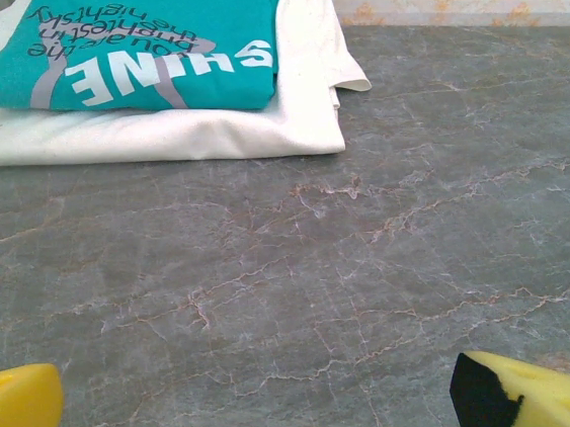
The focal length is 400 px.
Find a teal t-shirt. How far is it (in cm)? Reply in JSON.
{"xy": [91, 46], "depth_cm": 27.2}
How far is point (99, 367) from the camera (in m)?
0.173
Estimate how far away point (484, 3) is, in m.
0.370
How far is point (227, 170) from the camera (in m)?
0.249
